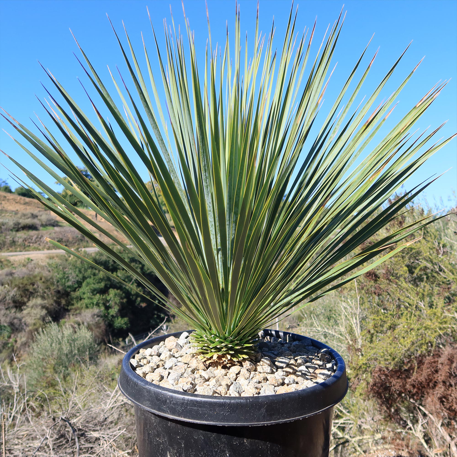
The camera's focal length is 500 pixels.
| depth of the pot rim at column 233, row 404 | 0.885m |
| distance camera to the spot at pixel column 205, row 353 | 1.061m |
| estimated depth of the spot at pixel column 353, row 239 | 1.019m |
